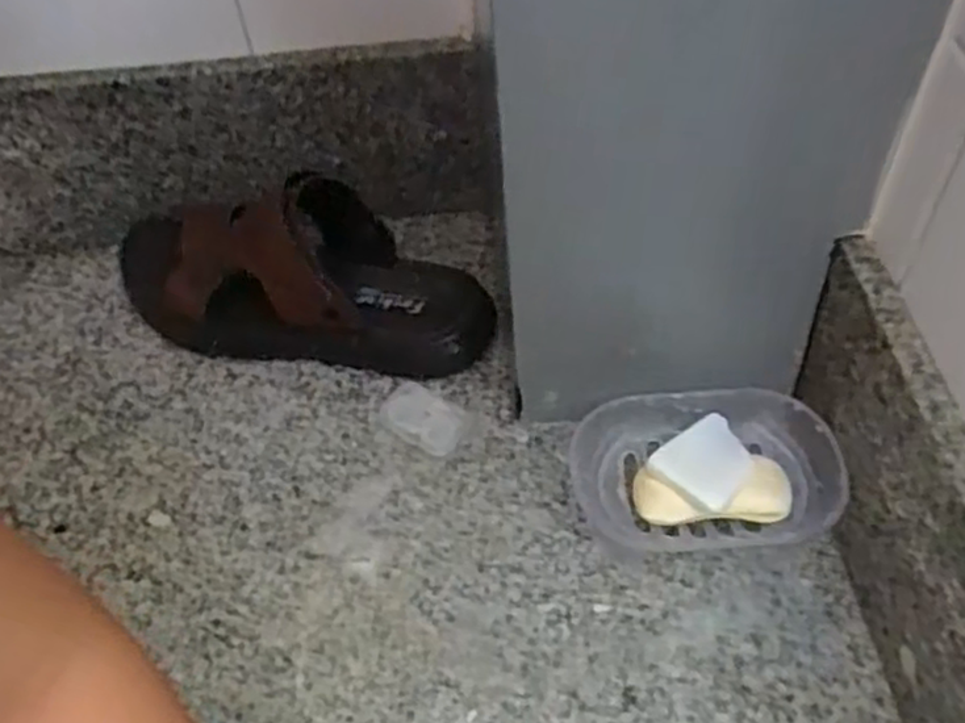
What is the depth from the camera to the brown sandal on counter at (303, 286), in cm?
64.6
